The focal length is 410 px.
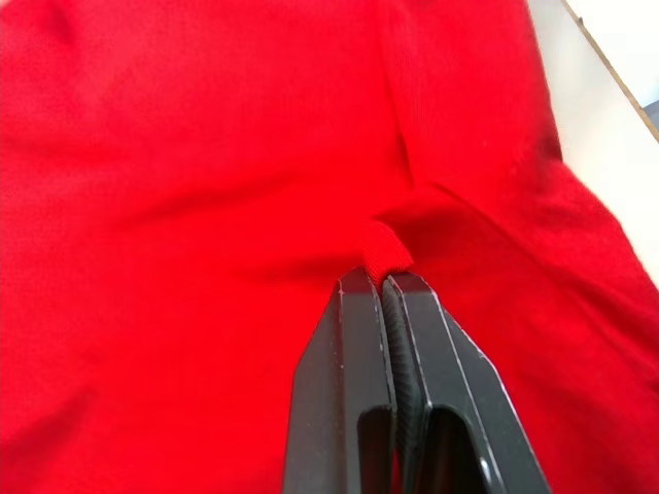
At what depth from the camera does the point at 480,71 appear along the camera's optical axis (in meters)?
0.12

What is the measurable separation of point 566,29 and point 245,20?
13.5cm

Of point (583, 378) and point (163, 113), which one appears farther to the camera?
point (163, 113)

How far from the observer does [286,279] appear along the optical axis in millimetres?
106

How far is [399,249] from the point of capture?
93 mm

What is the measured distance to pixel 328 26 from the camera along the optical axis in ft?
0.47

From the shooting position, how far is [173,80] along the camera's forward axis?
5.42 inches

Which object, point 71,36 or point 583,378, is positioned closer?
point 583,378

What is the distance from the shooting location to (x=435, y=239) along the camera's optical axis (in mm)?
103

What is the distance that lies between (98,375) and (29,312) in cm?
2.8

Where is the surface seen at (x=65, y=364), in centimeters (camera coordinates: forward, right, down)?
(10.3, -6.8, 3.1)

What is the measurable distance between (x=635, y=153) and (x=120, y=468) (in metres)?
0.18

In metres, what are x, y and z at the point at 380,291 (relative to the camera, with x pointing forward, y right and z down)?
(0.082, 0.010, 0.009)

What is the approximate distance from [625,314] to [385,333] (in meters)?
0.07

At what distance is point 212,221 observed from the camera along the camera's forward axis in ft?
0.38

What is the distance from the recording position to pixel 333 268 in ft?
0.34

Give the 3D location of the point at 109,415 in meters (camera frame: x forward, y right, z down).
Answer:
(0.098, -0.053, 0.041)

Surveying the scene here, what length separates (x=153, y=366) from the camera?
0.10 m

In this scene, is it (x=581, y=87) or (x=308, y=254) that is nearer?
(x=308, y=254)

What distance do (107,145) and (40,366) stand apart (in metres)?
0.07

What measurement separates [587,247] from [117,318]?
4.86 inches
